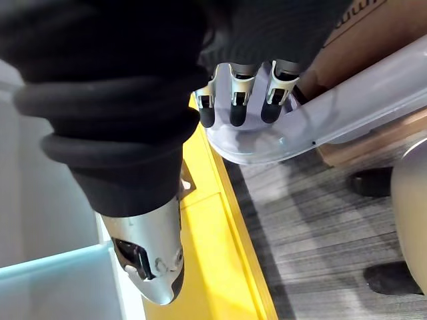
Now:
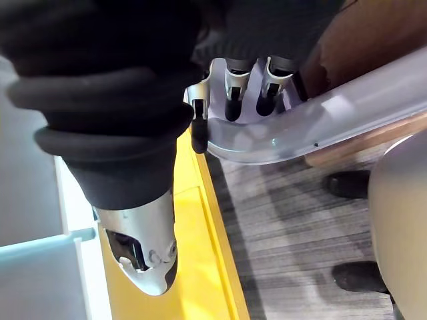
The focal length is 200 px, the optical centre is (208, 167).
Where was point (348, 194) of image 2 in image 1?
[374, 192]
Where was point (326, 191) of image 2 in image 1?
[351, 190]
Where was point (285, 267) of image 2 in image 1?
[314, 271]
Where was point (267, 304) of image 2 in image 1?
[298, 310]
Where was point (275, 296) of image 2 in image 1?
[306, 301]
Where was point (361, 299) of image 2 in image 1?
[398, 301]
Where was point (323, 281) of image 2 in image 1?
[356, 284]
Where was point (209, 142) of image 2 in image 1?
moved
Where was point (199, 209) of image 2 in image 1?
[221, 215]
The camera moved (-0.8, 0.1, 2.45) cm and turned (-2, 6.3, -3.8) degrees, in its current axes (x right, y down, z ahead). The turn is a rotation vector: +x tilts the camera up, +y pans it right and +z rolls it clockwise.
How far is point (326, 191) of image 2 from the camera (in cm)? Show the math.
Match in image 1: (351, 190)
Lens distortion: small
Corrected for the turn = (351, 190) rotated by (2, -6.3, 3.8) degrees = (318, 190)
Parallax in x = 318 - 326 = -8 px, too small to triangulate
Estimated depth ≈ 55.8 cm
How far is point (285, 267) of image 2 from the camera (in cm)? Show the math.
Match in image 1: (314, 271)
Lens distortion: small
Corrected for the turn = (314, 271) rotated by (2, -6.3, 3.8) degrees = (279, 263)
Parallax in x = 279 - 285 = -6 px, too small to triangulate
Estimated depth ≈ 60.3 cm
